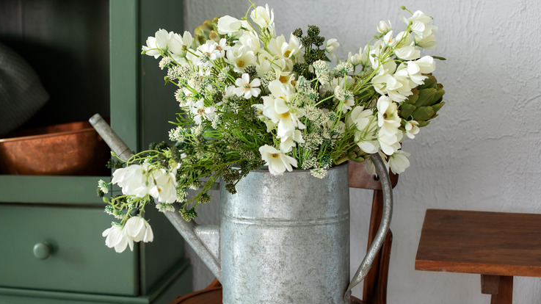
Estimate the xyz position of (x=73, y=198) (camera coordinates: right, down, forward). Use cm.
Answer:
(-43, 10, 104)

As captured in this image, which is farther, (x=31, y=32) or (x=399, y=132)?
(x=31, y=32)

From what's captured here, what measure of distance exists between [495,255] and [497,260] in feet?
0.09

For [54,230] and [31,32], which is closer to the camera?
[54,230]

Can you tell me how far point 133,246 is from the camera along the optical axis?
1041mm

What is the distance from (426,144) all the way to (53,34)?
3.60 feet

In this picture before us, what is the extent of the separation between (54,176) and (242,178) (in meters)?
0.57

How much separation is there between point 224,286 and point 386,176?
0.97 feet

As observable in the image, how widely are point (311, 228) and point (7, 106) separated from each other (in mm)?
848

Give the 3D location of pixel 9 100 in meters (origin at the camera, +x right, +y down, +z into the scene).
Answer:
(-0.62, -0.12, 1.13)

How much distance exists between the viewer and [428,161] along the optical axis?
1.25 meters

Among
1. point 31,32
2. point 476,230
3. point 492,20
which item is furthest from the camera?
point 31,32

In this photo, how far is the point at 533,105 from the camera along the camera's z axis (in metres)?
1.18

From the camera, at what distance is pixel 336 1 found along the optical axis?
4.13ft

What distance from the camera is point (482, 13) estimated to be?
3.89 feet

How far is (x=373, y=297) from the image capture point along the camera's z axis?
102 centimetres

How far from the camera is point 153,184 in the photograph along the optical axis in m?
0.55

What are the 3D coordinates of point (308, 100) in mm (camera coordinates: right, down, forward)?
(48, -64, 598)

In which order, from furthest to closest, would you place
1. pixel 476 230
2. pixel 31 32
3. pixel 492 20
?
1. pixel 31 32
2. pixel 492 20
3. pixel 476 230

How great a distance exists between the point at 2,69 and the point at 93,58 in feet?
1.00

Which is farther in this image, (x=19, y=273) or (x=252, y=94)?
(x=19, y=273)

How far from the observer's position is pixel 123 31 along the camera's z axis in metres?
1.00

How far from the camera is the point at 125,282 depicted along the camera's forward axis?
105cm
